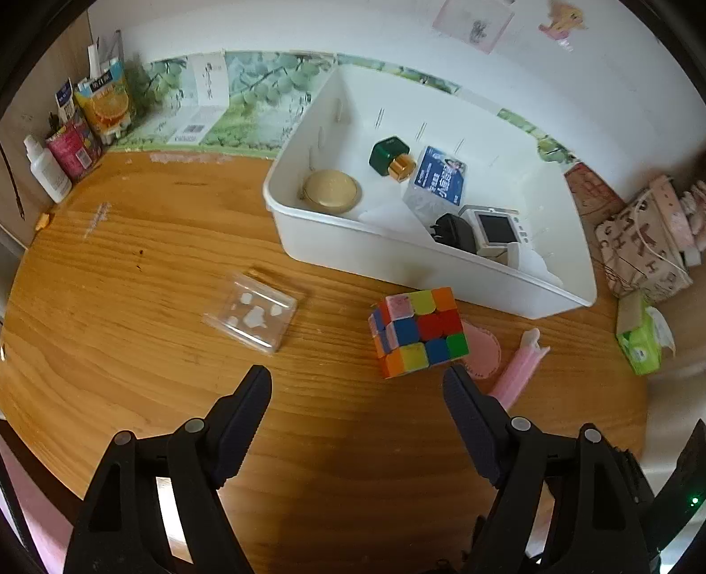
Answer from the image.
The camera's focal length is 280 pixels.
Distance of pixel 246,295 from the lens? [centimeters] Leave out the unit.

22.2

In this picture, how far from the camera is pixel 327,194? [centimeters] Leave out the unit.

25.4

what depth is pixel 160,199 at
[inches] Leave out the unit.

9.6

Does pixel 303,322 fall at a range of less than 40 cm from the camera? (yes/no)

yes

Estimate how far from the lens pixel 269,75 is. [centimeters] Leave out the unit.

26.9

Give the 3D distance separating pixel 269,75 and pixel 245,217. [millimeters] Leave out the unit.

209

